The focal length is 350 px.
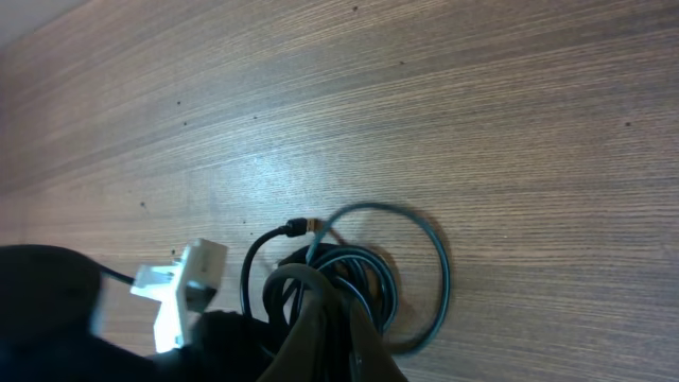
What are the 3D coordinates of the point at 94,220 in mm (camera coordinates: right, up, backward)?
(-325, -40, -460)

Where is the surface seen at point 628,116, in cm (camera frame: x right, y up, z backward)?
(18.9, 4.8, -22.0)

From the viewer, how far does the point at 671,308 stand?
204mm

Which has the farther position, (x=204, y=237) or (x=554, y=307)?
(x=204, y=237)

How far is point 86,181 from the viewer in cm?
47.5

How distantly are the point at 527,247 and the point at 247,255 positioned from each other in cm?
23.7

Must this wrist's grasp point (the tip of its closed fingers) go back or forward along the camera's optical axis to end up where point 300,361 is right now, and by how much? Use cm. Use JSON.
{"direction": "back", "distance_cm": 3.4}

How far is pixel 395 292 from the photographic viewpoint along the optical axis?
0.271m

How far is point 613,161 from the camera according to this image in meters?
0.221

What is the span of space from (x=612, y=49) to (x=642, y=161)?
7.7 centimetres

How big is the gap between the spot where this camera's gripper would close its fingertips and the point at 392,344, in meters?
0.205

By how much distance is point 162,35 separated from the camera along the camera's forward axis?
0.428m

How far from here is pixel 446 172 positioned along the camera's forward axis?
10.51 inches

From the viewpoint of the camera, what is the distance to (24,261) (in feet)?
0.461

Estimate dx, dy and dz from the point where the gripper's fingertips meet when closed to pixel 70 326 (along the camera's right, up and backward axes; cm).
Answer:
(-10.0, -1.7, -3.4)

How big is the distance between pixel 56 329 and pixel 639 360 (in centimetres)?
30.4

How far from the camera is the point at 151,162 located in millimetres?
418

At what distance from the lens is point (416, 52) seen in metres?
0.285

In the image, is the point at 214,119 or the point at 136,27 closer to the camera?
the point at 214,119

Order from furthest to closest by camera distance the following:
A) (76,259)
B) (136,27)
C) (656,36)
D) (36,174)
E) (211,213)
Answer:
(36,174), (136,27), (211,213), (656,36), (76,259)

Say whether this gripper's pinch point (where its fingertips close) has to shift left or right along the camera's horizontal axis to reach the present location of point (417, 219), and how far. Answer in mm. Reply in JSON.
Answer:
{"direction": "right", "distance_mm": 64}

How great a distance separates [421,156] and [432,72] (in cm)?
6.9

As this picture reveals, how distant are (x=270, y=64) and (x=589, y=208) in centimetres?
30.1

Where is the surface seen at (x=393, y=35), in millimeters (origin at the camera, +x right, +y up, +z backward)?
(49, 133, -295)

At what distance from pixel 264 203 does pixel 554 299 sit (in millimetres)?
251

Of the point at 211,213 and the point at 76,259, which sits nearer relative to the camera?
the point at 76,259

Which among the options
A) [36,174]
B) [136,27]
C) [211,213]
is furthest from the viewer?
[36,174]
